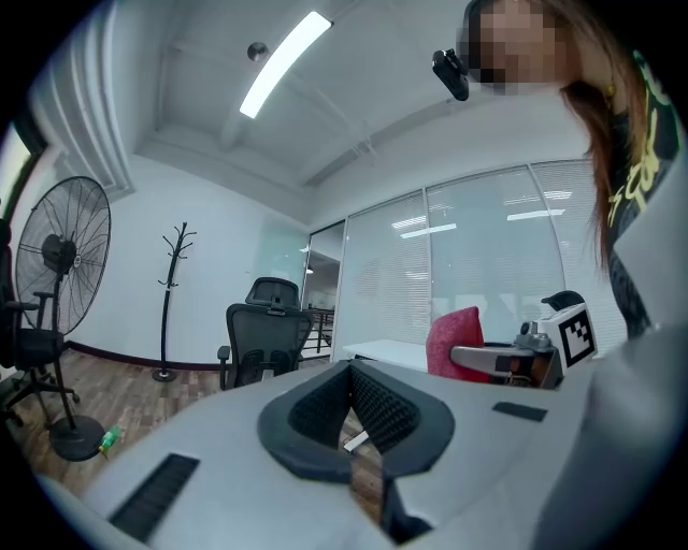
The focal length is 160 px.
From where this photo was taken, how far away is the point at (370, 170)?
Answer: about 212.6 cm
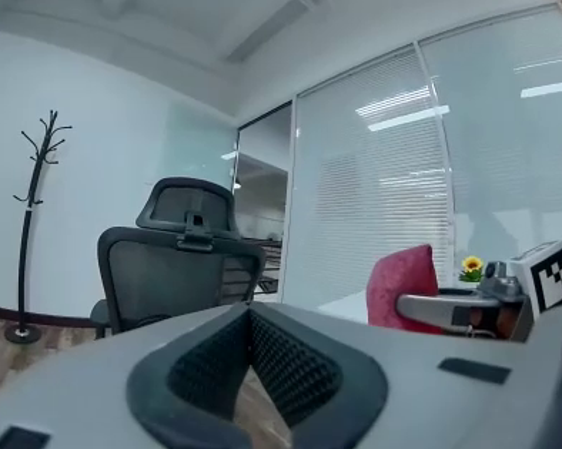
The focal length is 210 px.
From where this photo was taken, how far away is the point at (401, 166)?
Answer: about 120.8 cm
